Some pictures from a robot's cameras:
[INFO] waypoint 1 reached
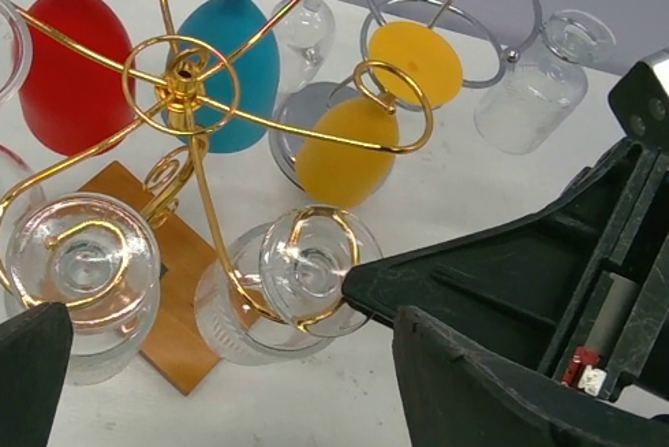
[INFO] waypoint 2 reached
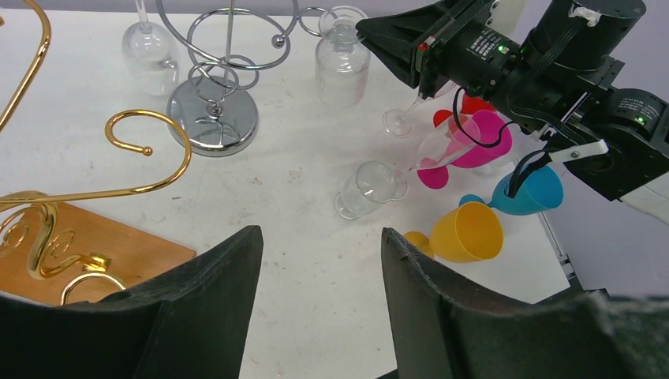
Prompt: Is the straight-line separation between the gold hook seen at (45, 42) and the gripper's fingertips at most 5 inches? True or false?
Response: false

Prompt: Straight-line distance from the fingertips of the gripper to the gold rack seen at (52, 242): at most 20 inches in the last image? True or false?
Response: true

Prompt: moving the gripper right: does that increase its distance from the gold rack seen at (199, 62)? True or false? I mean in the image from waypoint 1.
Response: true

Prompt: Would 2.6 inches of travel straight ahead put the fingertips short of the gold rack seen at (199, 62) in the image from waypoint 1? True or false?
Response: true

